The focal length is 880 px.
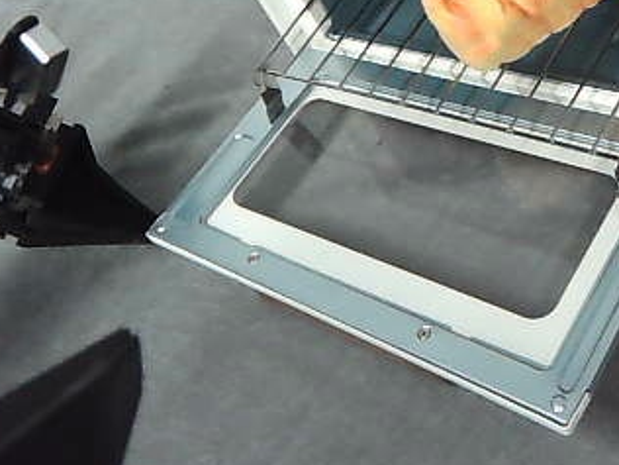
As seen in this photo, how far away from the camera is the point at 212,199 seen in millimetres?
544

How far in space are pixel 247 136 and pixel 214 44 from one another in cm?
17.4

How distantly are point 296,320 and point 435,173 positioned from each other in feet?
0.395

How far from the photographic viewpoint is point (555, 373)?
0.383 m

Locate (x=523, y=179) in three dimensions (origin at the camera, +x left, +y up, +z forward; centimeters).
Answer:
(-12.4, 3.0, 50.0)

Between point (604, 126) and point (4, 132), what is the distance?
0.326 meters

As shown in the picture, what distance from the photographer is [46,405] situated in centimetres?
10.4

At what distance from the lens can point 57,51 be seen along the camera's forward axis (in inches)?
20.23

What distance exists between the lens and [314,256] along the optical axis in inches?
19.26

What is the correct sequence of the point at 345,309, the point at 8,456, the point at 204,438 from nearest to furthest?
1. the point at 8,456
2. the point at 345,309
3. the point at 204,438

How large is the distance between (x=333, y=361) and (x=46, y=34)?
245mm

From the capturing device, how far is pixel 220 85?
2.214 feet

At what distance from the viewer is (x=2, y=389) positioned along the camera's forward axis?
0.582 m

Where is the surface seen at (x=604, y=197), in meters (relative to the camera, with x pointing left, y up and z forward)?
(-0.161, 0.018, 0.470)

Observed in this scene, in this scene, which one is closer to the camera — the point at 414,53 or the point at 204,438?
the point at 204,438

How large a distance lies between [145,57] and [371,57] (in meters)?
0.246

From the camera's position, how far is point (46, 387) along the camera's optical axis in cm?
10.9

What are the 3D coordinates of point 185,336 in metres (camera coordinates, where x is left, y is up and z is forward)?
(0.072, -0.060, 0.546)

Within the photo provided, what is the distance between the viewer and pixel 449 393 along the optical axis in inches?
17.60

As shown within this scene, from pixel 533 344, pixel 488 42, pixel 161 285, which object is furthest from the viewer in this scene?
pixel 161 285

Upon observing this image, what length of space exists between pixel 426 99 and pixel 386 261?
0.333 feet

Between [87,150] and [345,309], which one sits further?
[87,150]

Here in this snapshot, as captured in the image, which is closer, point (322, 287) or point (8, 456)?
point (8, 456)
